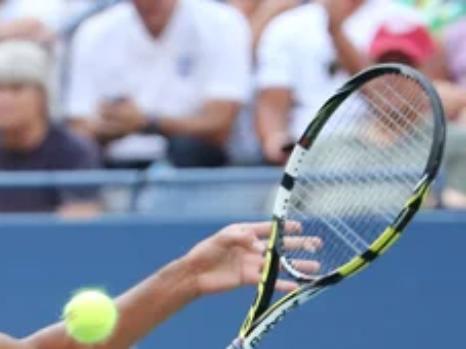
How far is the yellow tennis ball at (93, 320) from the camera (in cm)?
658.2
